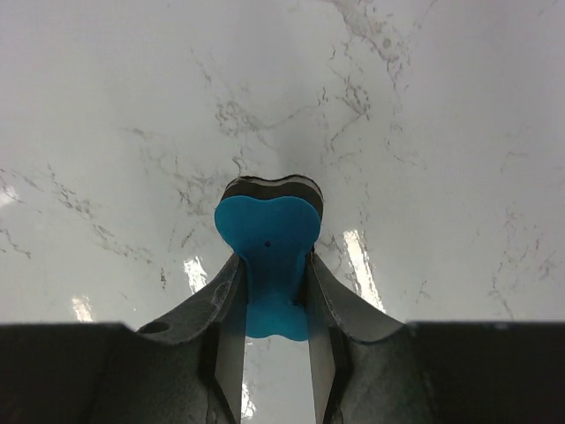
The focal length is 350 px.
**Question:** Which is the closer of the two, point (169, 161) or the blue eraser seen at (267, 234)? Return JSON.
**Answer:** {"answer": "blue eraser seen at (267, 234)"}

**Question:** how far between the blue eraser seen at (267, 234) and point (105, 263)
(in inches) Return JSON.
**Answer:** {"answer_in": 5.1}

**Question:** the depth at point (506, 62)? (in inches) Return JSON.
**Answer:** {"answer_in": 6.9}

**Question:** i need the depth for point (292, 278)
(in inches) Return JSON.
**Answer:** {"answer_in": 5.2}

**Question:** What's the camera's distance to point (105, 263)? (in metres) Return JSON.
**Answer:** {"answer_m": 0.203}

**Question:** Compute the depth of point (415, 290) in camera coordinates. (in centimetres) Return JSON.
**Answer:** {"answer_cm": 18.9}

